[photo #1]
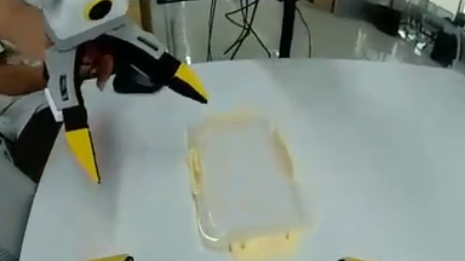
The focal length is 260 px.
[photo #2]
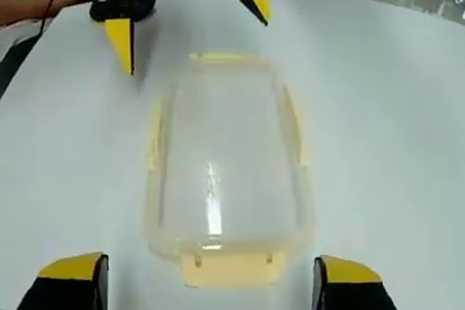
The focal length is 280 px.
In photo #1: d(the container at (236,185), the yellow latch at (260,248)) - 7.6 cm
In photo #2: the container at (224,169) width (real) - 11.5 cm
